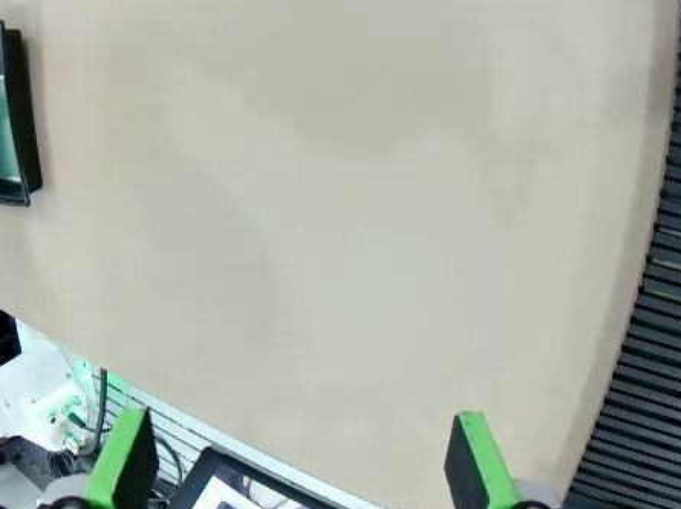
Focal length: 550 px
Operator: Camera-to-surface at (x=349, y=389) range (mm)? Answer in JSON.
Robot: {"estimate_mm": 374}
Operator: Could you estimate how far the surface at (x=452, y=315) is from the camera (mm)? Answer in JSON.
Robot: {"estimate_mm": 320}
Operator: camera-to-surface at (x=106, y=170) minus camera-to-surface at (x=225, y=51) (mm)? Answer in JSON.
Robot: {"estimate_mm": 95}
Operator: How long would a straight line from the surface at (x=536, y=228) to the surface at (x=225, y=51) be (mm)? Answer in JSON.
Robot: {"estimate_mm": 228}
